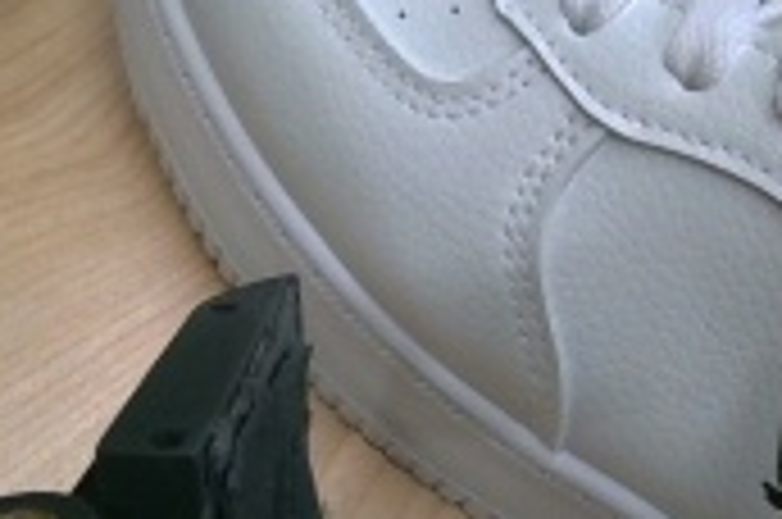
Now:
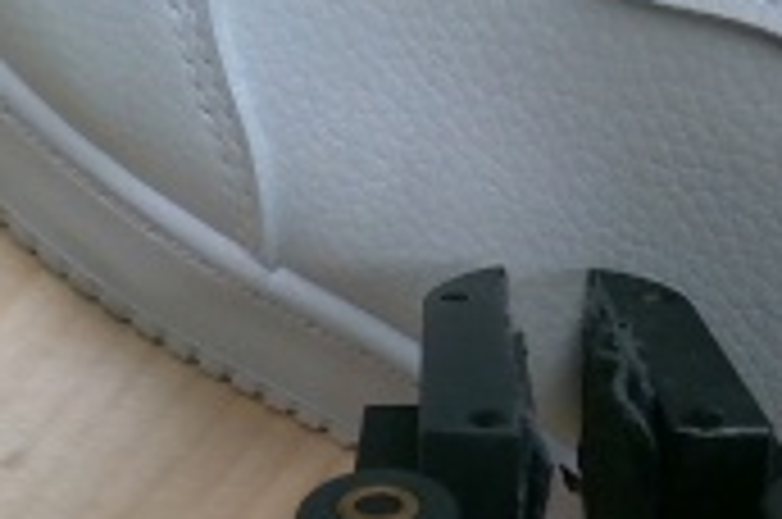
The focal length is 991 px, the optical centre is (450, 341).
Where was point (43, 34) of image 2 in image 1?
[398, 269]
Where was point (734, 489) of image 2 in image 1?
on the gripper
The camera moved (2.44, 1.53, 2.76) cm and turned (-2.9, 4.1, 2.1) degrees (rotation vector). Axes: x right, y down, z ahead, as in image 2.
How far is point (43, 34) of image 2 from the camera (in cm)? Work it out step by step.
In image 1: (398, 269)
Lens distortion: small
With the camera's turn undone = (398, 269) rotated by (2.9, -4.1, -2.1) degrees = (322, 221)
Shift in x = 322 - 43 = 279 px
Pixels from centre = 322 - 450 = -128 px
Depth = (focal length * move right - pixels from centre * move ahead) / shift = (991 * 2.44 - (-128) * 2.76) / 279 = (2418.04 - (-353.28)) / 279 = 2771.32 / 279 = 9.9 cm
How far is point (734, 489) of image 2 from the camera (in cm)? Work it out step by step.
In image 1: it moves with the camera, so can't triangulate
Estimated depth: about 7.2 cm
